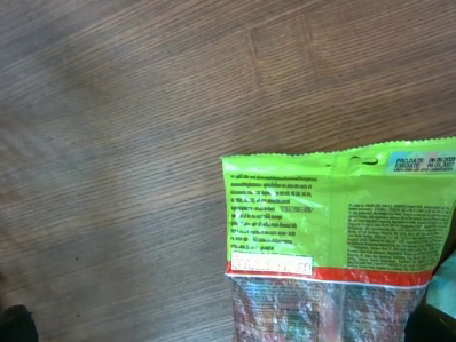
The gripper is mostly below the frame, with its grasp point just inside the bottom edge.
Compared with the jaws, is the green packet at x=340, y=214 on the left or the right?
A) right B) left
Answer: A
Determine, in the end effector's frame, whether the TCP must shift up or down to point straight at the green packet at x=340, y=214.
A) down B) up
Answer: A
